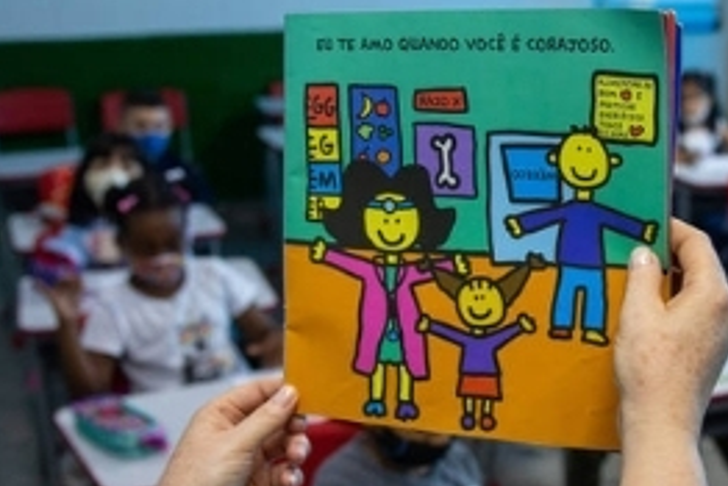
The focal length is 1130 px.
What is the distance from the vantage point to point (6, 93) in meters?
6.94

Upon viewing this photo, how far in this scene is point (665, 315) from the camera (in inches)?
32.0

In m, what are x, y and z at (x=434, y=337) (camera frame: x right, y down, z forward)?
(0.06, 0.08, 0.97)

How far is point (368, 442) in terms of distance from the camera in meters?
2.10

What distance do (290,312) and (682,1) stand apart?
25.2 ft

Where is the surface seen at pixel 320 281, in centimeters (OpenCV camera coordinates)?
(-4, 3, 101)

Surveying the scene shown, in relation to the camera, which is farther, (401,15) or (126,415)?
(126,415)

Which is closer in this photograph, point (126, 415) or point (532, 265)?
point (532, 265)

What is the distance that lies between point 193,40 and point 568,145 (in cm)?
659

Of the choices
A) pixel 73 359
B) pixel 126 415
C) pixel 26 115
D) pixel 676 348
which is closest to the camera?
pixel 676 348

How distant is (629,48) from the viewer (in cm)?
87

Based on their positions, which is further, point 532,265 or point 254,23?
point 254,23

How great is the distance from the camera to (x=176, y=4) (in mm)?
7245

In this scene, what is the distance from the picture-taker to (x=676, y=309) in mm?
810

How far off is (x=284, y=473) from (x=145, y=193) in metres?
2.36

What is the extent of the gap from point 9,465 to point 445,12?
12.3 ft

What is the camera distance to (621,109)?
886 millimetres

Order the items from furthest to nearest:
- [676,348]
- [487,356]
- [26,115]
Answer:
[26,115] > [487,356] > [676,348]

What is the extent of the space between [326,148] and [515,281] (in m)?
0.20

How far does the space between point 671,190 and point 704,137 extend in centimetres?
546

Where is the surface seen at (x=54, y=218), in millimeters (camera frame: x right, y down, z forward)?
(-1194, -89, 4757)

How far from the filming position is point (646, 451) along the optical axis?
2.44 ft

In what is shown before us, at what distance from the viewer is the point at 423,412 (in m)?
0.98
